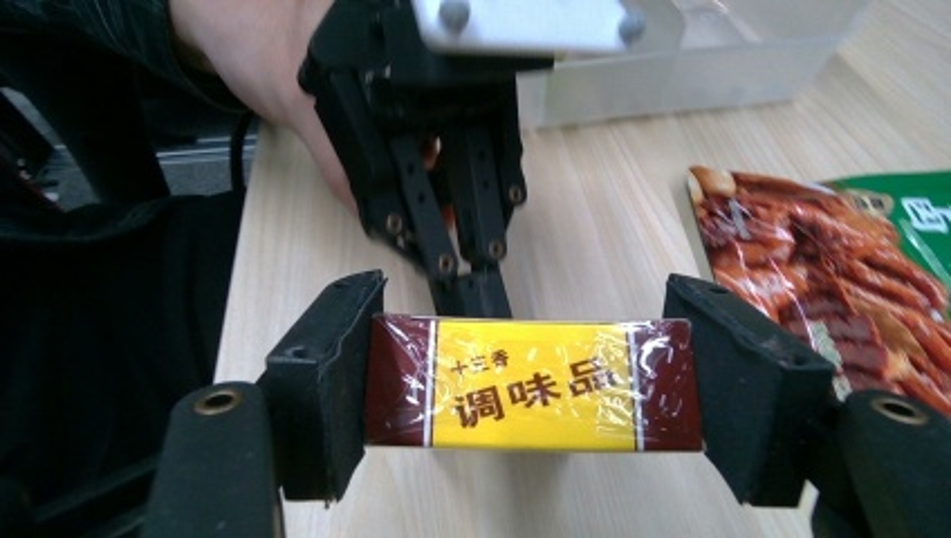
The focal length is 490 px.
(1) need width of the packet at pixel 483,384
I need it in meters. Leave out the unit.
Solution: 0.022
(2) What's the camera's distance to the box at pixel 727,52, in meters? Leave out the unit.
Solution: 0.270
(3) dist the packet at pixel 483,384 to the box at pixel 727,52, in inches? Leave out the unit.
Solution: 10.7
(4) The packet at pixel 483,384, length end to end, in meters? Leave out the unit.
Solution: 0.057
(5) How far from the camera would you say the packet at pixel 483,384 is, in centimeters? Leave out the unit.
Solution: 8.4
